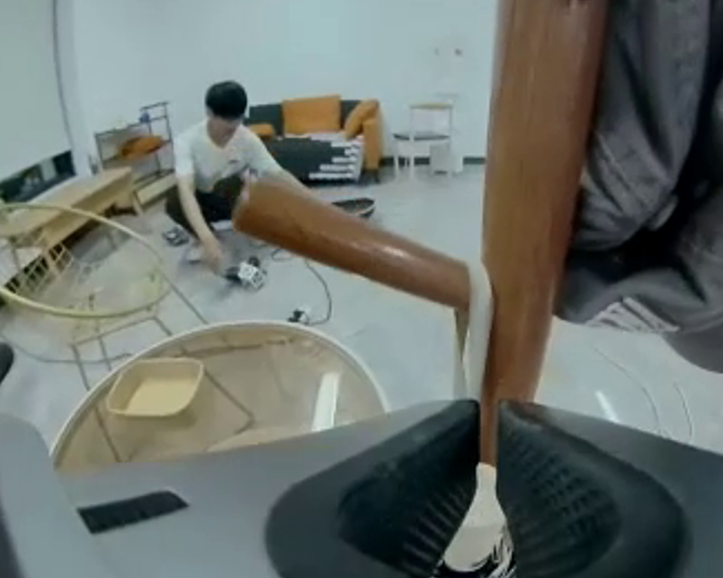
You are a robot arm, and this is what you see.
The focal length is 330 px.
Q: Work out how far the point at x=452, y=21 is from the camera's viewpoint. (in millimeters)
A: About 2923 millimeters
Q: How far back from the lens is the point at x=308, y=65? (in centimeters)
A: About 343.1 centimeters
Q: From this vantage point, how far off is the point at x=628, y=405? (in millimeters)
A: About 1091 millimeters
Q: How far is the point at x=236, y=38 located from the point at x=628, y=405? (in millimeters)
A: About 4685 millimeters
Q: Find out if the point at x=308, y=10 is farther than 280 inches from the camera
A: No
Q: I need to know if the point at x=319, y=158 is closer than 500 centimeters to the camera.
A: Yes
